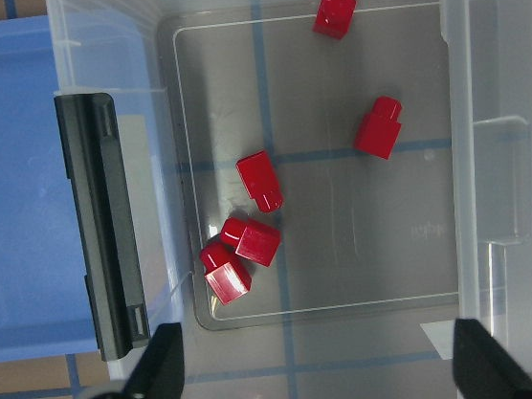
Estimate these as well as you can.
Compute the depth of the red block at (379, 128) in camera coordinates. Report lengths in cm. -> 41.7 centimeters
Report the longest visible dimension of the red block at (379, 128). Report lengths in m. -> 0.056 meters
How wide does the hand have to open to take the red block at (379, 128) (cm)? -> 3.5 centimeters
